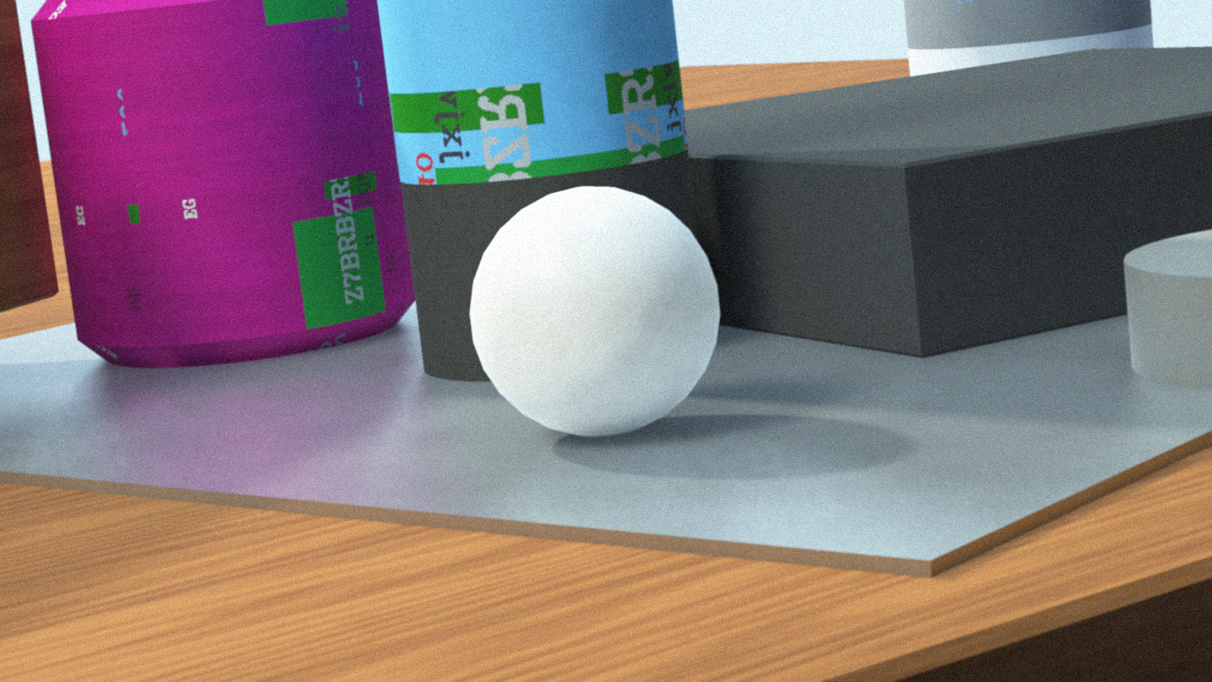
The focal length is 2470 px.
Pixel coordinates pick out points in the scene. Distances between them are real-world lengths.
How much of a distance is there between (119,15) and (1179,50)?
0.296 meters

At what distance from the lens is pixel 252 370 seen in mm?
542

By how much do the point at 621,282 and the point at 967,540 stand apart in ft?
0.311

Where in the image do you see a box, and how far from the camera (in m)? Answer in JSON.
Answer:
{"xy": [951, 197], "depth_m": 0.465}

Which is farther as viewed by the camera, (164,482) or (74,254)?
(74,254)

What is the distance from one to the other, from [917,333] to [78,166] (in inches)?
7.96

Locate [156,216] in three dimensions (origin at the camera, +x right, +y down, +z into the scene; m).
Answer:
(-0.099, -0.027, 0.546)

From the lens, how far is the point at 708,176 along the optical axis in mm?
524

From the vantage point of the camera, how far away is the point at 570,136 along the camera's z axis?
0.483m

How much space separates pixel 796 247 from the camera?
1.633 ft

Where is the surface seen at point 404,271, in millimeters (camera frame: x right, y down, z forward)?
(-47, -16, 576)

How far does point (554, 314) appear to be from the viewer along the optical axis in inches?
15.94

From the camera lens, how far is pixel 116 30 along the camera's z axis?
1.774 ft

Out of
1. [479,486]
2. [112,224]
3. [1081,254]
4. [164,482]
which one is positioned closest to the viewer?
[479,486]

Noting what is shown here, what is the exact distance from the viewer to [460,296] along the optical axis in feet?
1.620

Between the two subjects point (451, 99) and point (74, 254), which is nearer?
point (451, 99)

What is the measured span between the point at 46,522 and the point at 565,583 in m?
0.119

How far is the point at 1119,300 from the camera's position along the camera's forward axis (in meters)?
0.486
